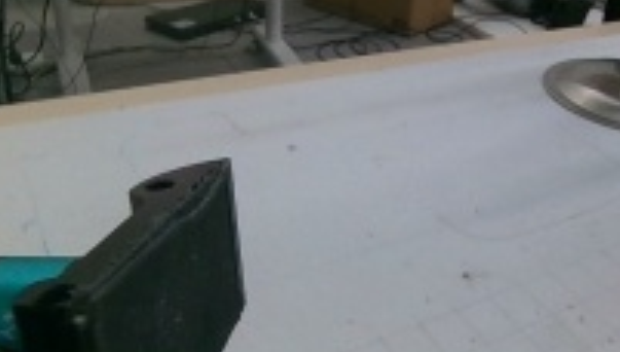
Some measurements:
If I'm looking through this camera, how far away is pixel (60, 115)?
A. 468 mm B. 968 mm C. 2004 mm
A

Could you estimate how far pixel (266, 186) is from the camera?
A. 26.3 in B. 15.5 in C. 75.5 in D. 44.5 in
B

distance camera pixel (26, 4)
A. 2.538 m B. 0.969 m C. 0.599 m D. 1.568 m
A

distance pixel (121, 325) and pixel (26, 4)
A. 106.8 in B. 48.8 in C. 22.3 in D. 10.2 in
A

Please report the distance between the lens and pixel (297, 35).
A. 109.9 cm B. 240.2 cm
B

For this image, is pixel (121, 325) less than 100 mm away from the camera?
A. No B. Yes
B

